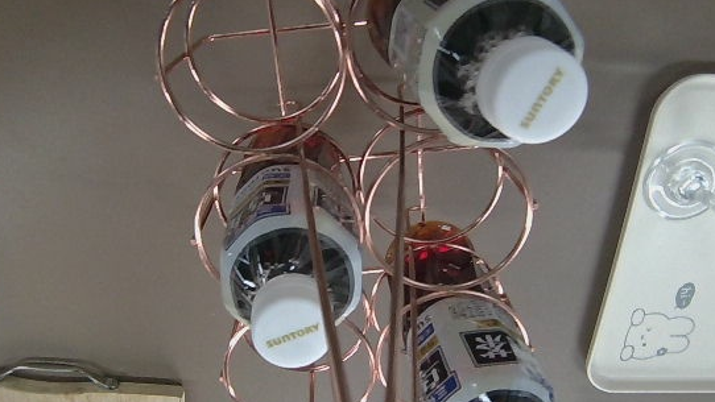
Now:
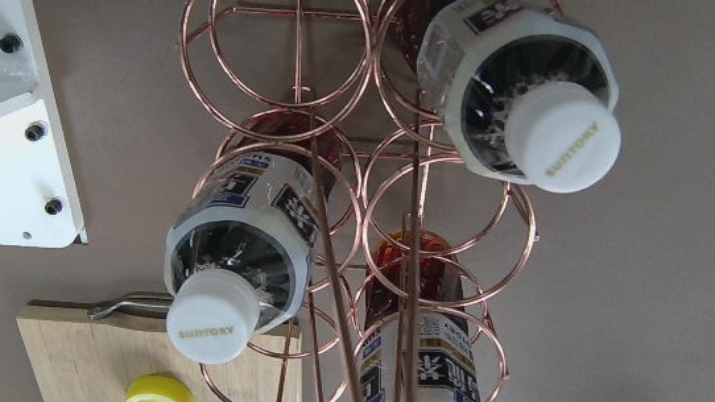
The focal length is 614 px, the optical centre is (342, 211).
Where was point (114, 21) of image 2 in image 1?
[24, 125]
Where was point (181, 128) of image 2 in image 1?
[79, 213]
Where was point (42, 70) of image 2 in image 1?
out of view
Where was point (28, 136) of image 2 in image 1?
out of view
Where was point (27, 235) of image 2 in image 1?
out of view
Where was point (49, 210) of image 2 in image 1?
out of view
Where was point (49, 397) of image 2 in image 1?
out of view
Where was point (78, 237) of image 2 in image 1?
out of view
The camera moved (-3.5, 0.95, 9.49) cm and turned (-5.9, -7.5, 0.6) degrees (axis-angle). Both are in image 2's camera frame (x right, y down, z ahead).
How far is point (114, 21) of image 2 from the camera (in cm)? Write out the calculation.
In image 1: (24, 125)
Lens distortion: small
Without the rotation = (24, 125) rotated by (5.9, 7.5, -0.6) degrees = (114, 69)
Disparity in y = 69 − 21 = 48 px
Pixels from centre = 69 − 211 = -142 px
Depth = (focal length × move down − pixels from centre × move ahead) ÷ disparity = (614 × 0.95 − (-142) × 9.49) ÷ 48 = (583.3 − (-1347.58)) ÷ 48 = 1930.88 ÷ 48 = 40.2 cm
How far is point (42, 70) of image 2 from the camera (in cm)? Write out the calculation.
In image 1: out of view, so can't triangulate
Depth by eye ≈ 40.6 cm
